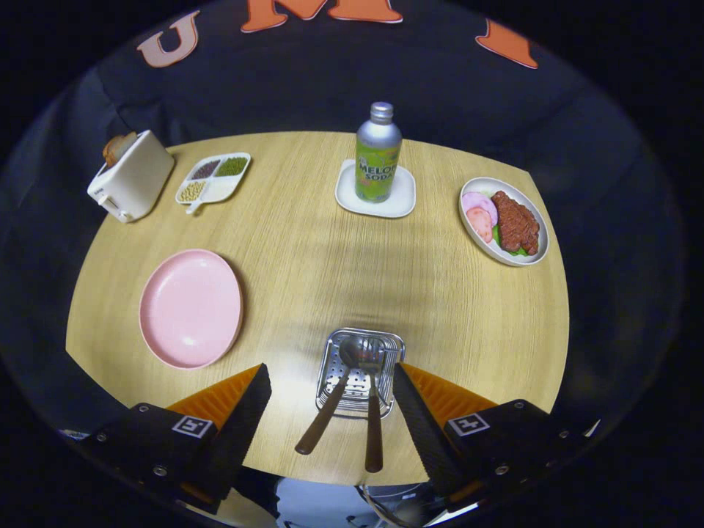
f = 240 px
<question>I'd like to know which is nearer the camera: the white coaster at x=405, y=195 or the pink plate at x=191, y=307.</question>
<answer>The nearer one is the pink plate.</answer>
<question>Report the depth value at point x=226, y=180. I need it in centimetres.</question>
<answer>Roughly 40.0 cm from the viewpoint.</answer>
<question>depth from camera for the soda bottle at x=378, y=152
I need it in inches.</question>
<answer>I'd say 10.9 in.</answer>
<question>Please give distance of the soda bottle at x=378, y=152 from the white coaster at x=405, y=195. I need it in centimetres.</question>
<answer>I get 13.9 cm.</answer>
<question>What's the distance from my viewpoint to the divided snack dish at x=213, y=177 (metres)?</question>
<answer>The depth is 0.404 m.</answer>
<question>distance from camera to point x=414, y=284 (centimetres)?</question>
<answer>It's about 33.7 cm away.</answer>
